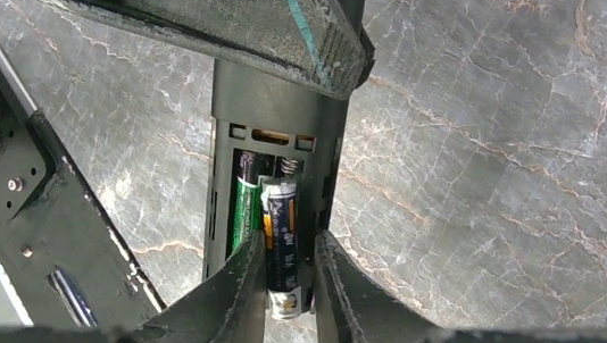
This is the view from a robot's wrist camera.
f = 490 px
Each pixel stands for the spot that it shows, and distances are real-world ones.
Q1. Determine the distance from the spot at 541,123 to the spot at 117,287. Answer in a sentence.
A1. The spot at 117,287 lies at a distance from the spot at 541,123 of about 29.0 cm.

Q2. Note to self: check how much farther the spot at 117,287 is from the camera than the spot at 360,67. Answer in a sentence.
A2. Along the optical axis, the spot at 117,287 is offset behind the spot at 360,67 by 22.4 cm.

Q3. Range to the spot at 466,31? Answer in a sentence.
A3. The distance from the camera to the spot at 466,31 is 24.7 cm.

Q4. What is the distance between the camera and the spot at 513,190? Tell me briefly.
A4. The spot at 513,190 is at a depth of 23.8 cm.

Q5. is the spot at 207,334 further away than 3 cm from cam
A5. yes

